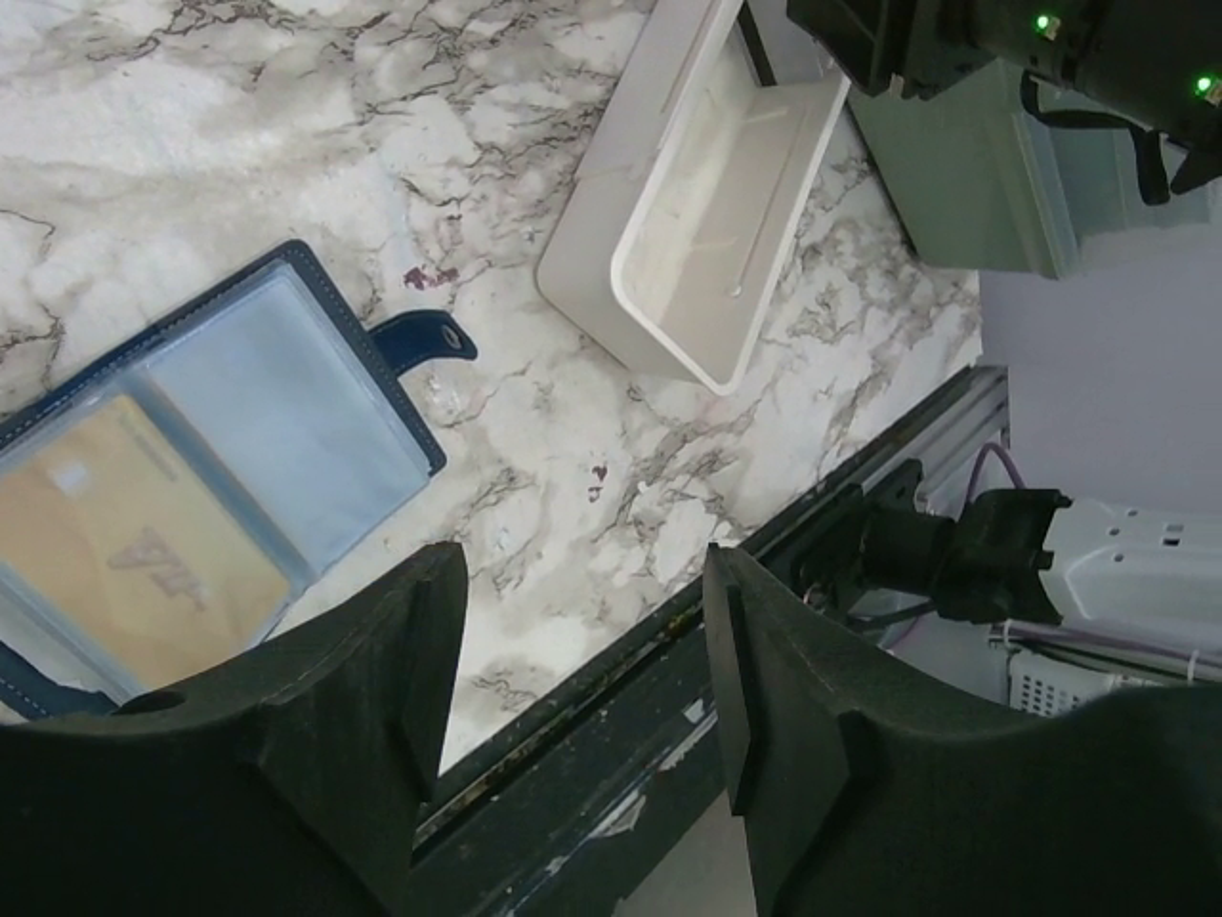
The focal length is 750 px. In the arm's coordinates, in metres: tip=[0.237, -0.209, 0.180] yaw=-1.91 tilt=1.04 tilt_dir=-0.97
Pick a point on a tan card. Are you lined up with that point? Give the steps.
Tan card: at (111, 526)
Going straight down, the gripper lands at: (279, 490)
Error right in the image ≈ -0.051 m
Error up in the image ≈ -0.004 m
Image right, in the arm's axes = (cos(yaw), sin(yaw)) = (cos(-1.91), sin(-1.91)) = (-0.333, -0.943)
Image up, in the arm's axes = (-sin(yaw), cos(yaw)) = (0.943, -0.333)
Move = error right × image right + error up × image up = -0.051 × (-0.333, -0.943) + (-0.004) × (0.943, -0.333) = (0.013, 0.049) m
Goal = tip + move = (0.237, -0.209) + (0.013, 0.049) = (0.250, -0.160) m
Length of the move = √(0.013² + 0.049²) = 0.051 m
Lined up (within 0.02 m)? 0.051 ≥ 0.02, so no
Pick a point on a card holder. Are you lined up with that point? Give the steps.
Card holder: at (188, 482)
Going straight down, the gripper lands at: (279, 490)
Error right in the image ≈ -0.029 m
Error up in the image ≈ 0.006 m
Image right, in the arm's axes = (cos(yaw), sin(yaw)) = (cos(-1.91), sin(-1.91)) = (-0.333, -0.943)
Image up, in the arm's axes = (-sin(yaw), cos(yaw)) = (0.943, -0.333)
Move = error right × image right + error up × image up = -0.029 × (-0.333, -0.943) + 0.006 × (0.943, -0.333) = (0.015, 0.025) m
Goal = tip + move = (0.237, -0.209) + (0.015, 0.025) = (0.252, -0.184) m
Length of the move = √(0.015² + 0.025²) = 0.029 m
Lined up (within 0.02 m)? 0.029 ≥ 0.02, so no
